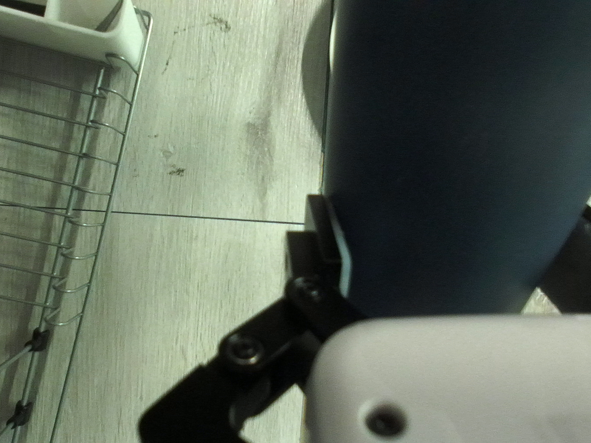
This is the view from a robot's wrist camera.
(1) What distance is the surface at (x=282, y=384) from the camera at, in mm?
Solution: ~107 mm
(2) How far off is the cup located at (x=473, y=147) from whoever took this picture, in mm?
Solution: ~103 mm
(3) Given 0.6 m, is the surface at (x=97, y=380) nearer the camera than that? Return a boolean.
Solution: true
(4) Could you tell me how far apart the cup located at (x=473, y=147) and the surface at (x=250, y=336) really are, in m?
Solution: ~0.066 m
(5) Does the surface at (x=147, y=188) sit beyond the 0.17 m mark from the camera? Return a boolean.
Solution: true
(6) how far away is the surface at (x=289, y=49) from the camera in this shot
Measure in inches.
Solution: ~16.0 in
